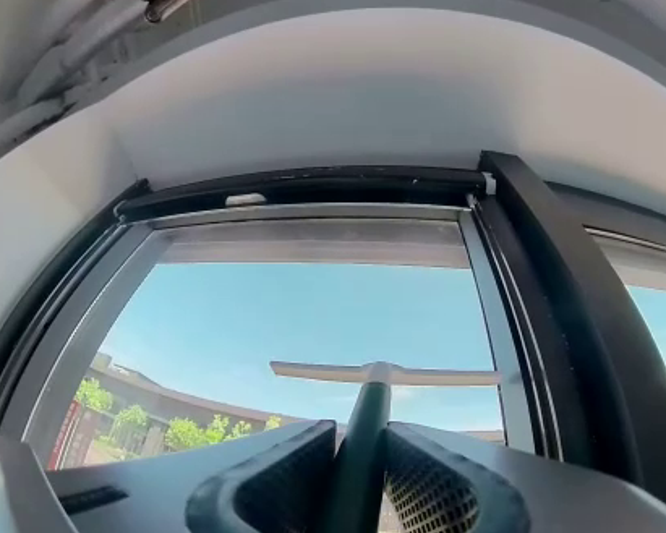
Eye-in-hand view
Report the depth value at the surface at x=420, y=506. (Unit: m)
0.060 m
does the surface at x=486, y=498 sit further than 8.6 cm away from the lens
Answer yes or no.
no
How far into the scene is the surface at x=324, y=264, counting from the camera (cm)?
42.6 cm
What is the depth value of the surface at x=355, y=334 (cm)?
31.5 cm
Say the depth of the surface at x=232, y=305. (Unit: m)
0.392 m
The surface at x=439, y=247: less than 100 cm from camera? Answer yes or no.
yes
